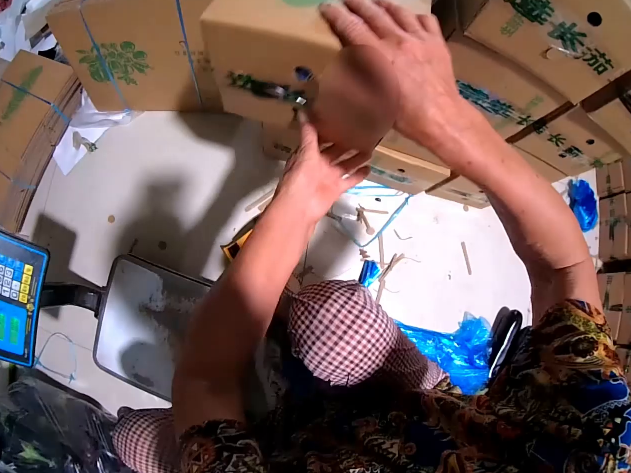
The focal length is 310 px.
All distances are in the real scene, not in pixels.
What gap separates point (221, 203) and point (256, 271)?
0.486 m

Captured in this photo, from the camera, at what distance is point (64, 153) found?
65.4cm

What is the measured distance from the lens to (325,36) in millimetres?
226

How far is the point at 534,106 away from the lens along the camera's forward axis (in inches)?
13.53

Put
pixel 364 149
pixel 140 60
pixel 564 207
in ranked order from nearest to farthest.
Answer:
pixel 564 207, pixel 364 149, pixel 140 60

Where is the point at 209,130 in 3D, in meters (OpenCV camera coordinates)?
(-0.283, -0.281, 0.753)

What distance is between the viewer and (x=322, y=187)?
0.358 m

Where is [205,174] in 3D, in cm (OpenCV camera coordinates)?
(-28.6, -15.8, 74.8)

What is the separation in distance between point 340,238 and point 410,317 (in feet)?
0.951

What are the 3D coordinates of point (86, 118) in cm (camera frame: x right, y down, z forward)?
(-66.0, -32.8, 65.0)

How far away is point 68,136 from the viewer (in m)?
0.649

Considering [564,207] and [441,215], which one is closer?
[564,207]

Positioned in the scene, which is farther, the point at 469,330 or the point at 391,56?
the point at 469,330

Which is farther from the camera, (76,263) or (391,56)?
(76,263)

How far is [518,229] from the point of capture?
250 millimetres

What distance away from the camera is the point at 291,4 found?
223mm

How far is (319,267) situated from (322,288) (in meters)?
0.430

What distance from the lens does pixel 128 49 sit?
0.485 meters

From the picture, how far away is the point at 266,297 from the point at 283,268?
35mm

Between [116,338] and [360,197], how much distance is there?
702 mm

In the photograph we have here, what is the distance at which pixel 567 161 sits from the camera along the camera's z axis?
44.9 centimetres

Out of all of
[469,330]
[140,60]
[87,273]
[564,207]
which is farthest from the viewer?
[469,330]

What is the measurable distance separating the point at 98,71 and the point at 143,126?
22.1cm
